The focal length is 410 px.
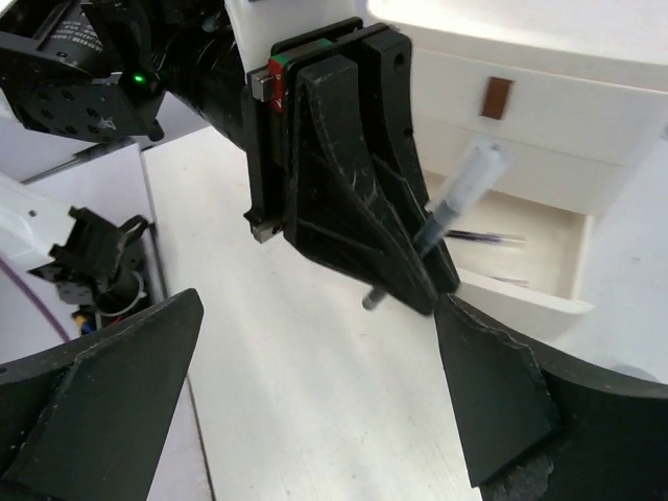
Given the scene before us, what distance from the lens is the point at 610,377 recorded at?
76mm

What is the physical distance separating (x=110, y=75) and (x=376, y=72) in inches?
5.52

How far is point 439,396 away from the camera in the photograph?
424 mm

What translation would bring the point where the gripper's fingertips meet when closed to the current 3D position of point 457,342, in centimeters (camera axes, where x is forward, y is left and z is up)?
(-2.3, -4.4, -1.0)

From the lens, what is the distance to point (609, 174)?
0.37m

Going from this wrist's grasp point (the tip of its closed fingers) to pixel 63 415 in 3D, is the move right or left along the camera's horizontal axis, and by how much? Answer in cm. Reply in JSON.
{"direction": "left", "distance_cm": 4.4}

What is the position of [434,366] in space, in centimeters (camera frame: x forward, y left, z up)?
(44.0, -10.8, -11.9)

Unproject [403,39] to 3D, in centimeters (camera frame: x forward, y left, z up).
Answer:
(16.6, -2.8, 8.9)

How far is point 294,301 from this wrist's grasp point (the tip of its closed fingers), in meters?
0.36

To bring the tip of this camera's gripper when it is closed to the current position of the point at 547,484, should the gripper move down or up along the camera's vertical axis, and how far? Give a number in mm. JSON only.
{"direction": "down", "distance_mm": 27}

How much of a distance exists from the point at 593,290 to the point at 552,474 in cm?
46.2

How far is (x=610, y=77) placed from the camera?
307mm

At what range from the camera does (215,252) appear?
55.8cm

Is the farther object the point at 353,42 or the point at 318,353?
the point at 318,353

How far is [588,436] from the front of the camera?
6.3 centimetres

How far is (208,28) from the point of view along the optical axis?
195mm

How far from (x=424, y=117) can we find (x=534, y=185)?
0.442 feet

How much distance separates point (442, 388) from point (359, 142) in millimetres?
336

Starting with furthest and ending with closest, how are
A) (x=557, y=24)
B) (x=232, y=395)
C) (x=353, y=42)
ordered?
(x=232, y=395)
(x=557, y=24)
(x=353, y=42)

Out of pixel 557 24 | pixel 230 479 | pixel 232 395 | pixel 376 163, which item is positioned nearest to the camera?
pixel 376 163

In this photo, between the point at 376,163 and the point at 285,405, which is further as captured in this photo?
the point at 285,405

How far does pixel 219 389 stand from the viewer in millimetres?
459

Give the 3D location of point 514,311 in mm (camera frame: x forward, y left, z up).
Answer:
(413, -183, -56)

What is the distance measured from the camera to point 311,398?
0.44m

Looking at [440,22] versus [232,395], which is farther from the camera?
[232,395]

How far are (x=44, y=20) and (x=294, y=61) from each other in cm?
15.6

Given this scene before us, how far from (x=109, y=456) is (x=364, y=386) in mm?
371
